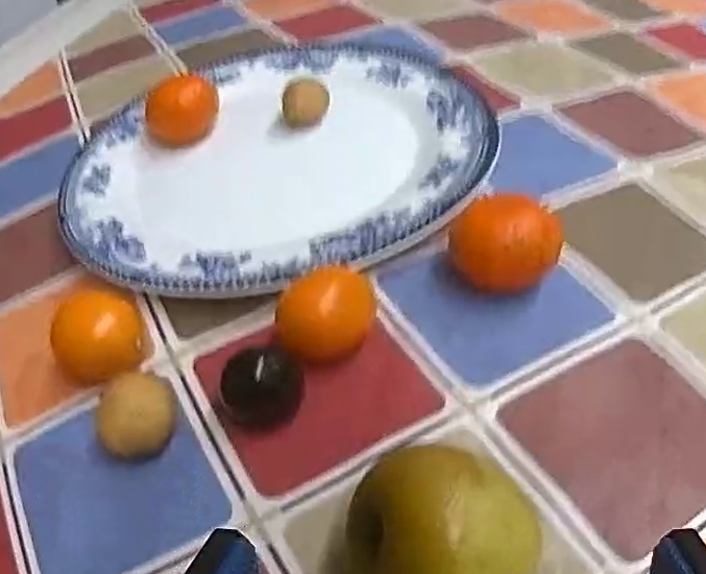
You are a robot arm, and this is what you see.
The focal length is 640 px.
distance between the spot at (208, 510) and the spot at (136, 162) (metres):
0.21
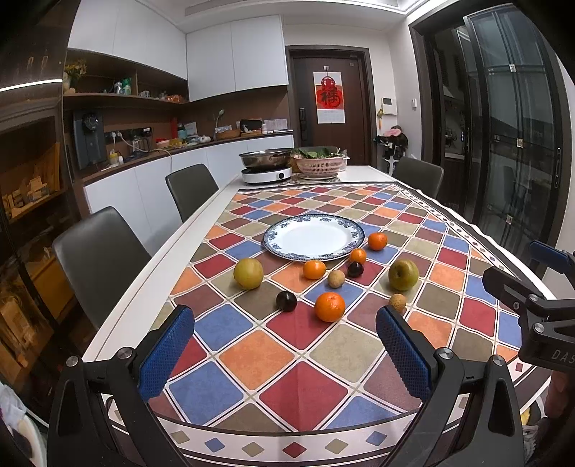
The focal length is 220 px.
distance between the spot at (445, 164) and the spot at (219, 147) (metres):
2.30
